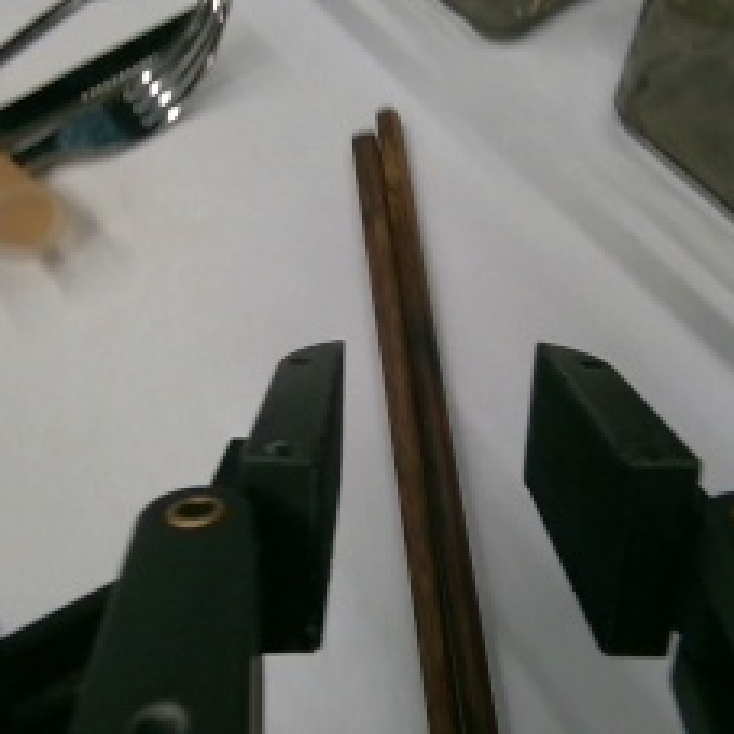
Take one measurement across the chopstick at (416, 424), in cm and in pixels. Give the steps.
Real size: about 1.2 cm
Endpoints: (392, 428), (447, 420)
Size in the image = sqrt((447 - 392)^2 + (428 - 420)^2) = 56 px
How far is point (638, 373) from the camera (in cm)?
15.7
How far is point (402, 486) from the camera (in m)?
0.149
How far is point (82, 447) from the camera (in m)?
0.162
